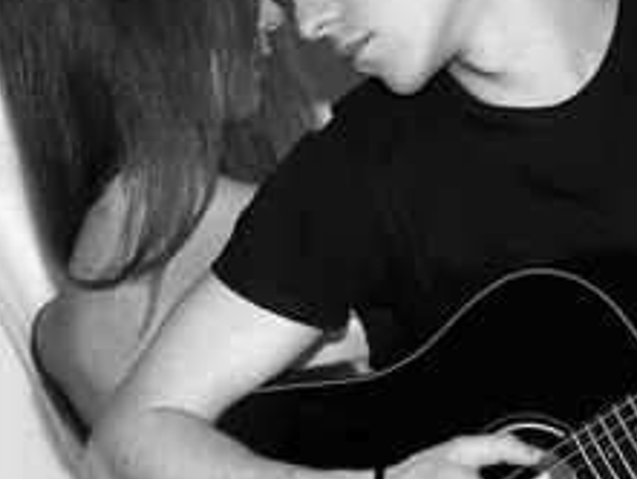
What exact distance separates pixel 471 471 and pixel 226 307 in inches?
13.5

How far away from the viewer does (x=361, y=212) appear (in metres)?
1.84

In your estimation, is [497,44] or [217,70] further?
[217,70]

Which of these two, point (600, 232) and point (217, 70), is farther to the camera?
point (217, 70)

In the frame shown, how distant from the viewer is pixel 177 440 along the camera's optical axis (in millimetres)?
1786

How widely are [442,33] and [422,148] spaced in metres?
0.15

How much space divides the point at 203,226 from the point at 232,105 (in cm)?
16

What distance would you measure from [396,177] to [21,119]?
71 centimetres

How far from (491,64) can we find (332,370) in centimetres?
41

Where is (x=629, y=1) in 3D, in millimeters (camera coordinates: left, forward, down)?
(-333, 1821, -255)

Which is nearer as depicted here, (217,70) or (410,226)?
(410,226)

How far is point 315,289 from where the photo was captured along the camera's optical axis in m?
1.82

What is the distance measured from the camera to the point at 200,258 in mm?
2284

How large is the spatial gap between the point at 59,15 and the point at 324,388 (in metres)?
0.73

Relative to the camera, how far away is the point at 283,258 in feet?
5.97

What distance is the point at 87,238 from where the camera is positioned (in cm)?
226

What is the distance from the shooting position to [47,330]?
252cm

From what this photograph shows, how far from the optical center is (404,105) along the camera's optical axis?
73.5 inches

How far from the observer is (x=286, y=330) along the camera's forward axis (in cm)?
182

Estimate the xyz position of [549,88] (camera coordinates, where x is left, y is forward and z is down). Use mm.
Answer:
(-241, 1784, -158)

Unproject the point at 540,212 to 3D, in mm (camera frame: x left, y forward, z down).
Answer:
(-232, 1782, -29)
